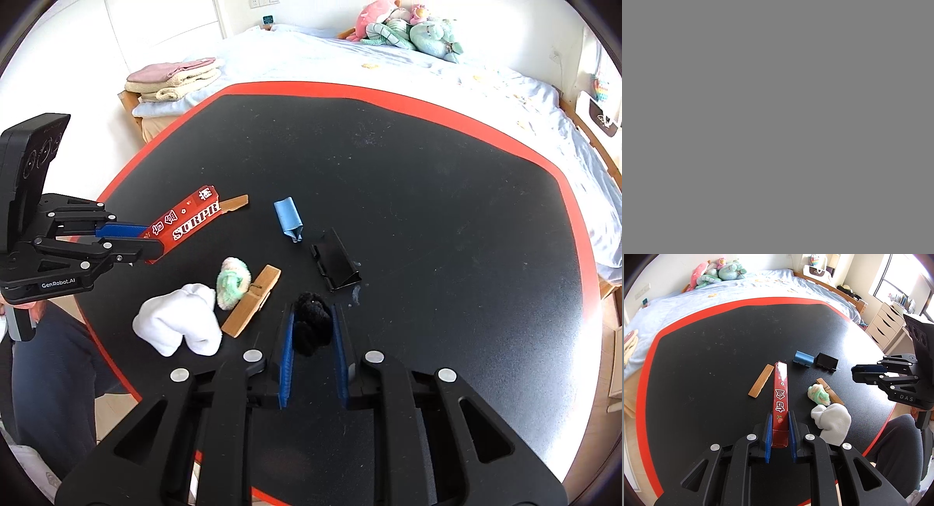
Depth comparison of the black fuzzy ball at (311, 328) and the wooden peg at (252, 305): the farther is the wooden peg.
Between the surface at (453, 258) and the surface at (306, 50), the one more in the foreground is the surface at (453, 258).
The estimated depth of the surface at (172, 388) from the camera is 57 mm.
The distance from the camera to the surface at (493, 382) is 114 mm.
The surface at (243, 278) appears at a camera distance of 162 mm.
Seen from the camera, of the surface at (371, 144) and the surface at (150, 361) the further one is the surface at (371, 144).
